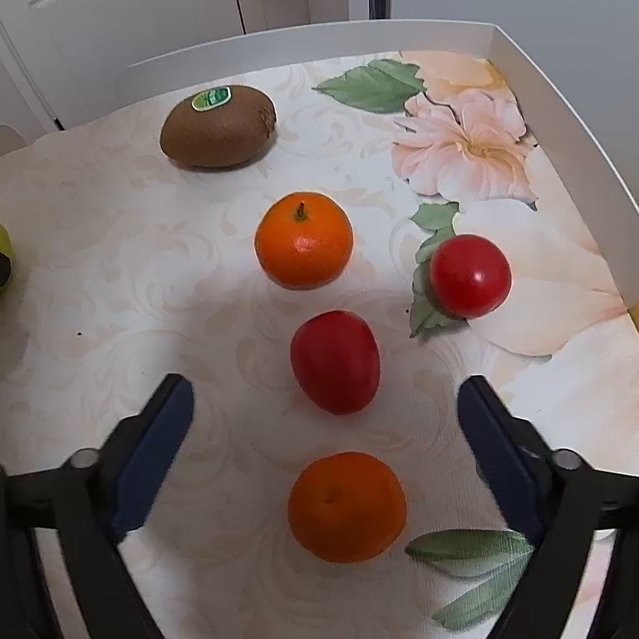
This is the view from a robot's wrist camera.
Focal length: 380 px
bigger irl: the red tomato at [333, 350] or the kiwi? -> kiwi
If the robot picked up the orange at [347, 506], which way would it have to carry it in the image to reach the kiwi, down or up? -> up
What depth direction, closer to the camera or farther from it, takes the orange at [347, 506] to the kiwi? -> farther
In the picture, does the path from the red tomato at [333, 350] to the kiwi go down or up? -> up
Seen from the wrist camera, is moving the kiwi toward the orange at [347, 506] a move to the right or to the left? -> right
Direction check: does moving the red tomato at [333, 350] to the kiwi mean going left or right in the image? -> left
